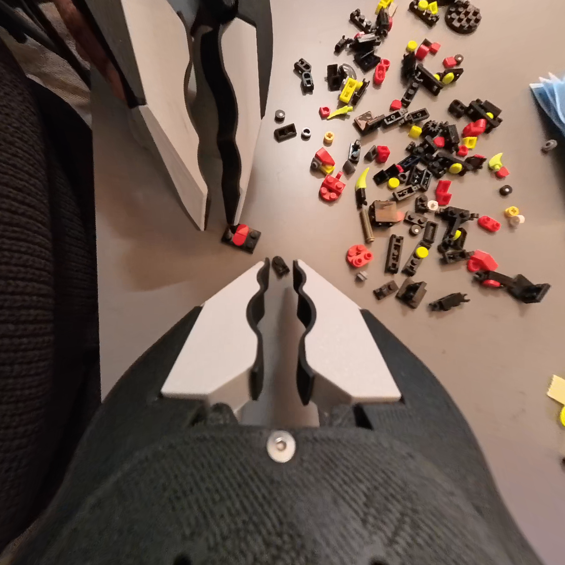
Give the depth of the spot at pixel 439,271 relative to the camera. Give it in cm. A rough figure will do.
18 cm from the camera.

Depth reading at the spot at pixel 58,15? Give it in cm. A rough figure will do.
97 cm from the camera.

Tell me if the spot at pixel 392,439 is nearer to the camera than 10 cm.
Yes

Work out how far the spot at pixel 472,97 is from the camera's viewpoint. Give it in cm. A rough figure will do.
Approximately 21 cm.

Depth reading at the spot at pixel 518,422? Give it in cm. A rough figure will do.
16 cm from the camera.

